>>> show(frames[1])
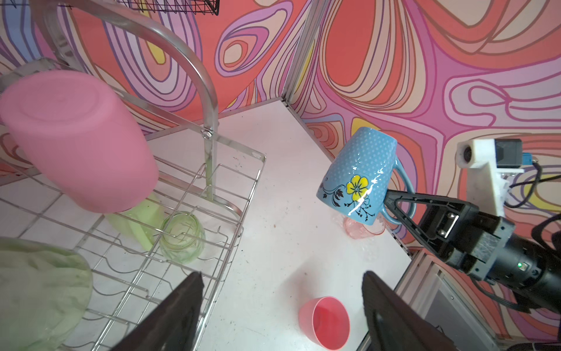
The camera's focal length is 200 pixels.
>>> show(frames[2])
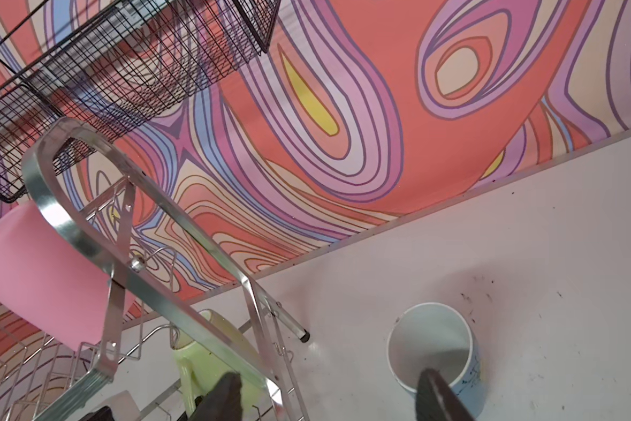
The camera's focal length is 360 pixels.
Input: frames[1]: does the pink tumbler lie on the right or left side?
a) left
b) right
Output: a)
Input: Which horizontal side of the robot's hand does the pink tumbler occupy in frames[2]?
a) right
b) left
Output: b)
